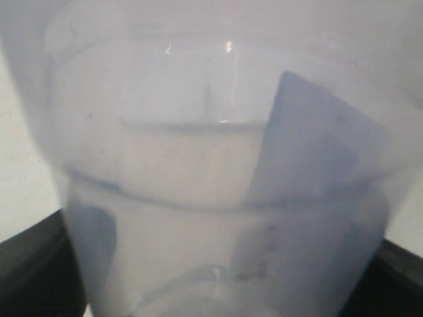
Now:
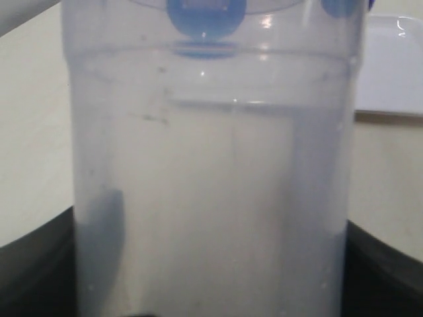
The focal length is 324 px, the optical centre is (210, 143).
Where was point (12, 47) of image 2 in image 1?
out of view
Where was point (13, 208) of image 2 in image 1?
out of view
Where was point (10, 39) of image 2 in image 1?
out of view
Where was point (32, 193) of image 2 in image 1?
out of view
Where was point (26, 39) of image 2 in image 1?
out of view
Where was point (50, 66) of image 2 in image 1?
out of view
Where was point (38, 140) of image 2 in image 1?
out of view
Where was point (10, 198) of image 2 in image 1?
out of view
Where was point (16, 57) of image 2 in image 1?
out of view
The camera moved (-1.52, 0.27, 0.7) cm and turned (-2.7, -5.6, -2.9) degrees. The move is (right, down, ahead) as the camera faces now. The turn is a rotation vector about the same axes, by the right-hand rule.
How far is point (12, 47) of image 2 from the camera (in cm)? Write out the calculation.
Match in image 1: out of view, so can't triangulate
Depth by eye ~ 39.2 cm
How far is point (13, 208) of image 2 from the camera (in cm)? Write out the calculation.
Match in image 1: out of view, so can't triangulate
Depth by eye ~ 21.0 cm
